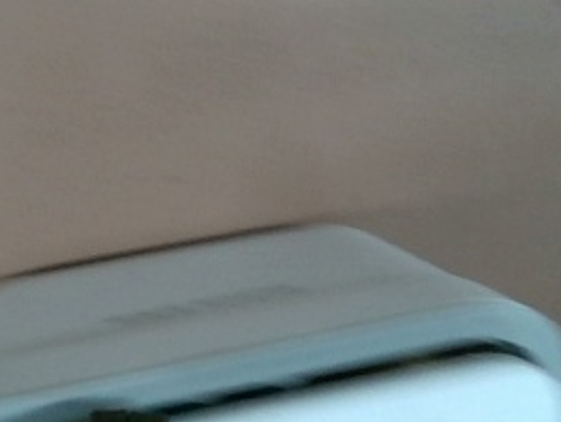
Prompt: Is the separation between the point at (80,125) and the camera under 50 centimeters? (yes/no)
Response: Yes

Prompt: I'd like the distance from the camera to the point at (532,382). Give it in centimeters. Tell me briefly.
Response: In camera coordinates, the point at (532,382) has a depth of 18.0 centimeters.

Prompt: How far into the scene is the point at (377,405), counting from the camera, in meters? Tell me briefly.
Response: The point at (377,405) appears at a camera distance of 0.171 meters.

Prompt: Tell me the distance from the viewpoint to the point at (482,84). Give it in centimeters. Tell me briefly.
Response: The distance from the camera to the point at (482,84) is 30.0 centimeters.

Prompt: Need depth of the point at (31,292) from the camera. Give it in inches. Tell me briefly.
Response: The point at (31,292) has a depth from the camera of 9.8 inches.

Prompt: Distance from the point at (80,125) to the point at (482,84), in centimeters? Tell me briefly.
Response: Taking depth into account, the point at (482,84) and the point at (80,125) are 14.1 centimeters apart.

